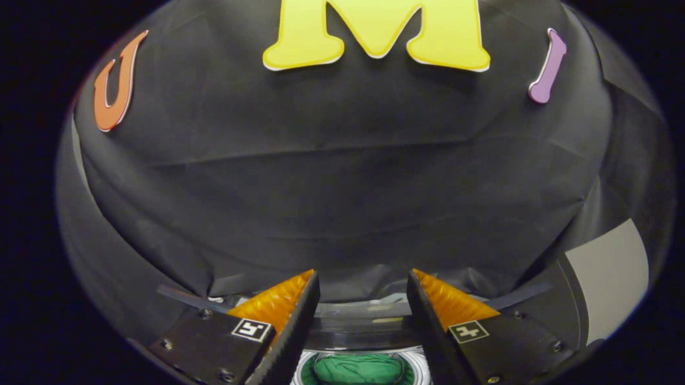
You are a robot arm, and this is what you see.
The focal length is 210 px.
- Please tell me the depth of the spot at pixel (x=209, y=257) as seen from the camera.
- 62.4 cm
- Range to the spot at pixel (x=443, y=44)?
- 20.0 cm
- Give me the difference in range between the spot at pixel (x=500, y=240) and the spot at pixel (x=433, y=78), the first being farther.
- 34.1 cm
